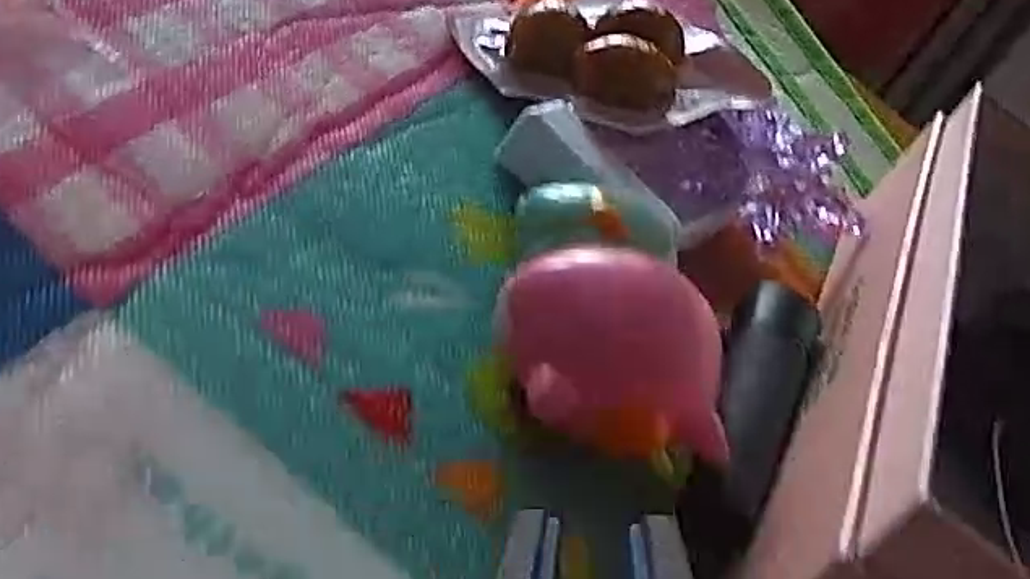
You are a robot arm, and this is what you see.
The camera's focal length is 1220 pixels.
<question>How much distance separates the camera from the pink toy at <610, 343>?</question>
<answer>Approximately 238 millimeters.</answer>
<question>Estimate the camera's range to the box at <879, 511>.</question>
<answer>Roughly 202 millimeters from the viewpoint.</answer>
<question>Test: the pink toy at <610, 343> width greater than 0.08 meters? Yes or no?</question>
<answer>No.</answer>
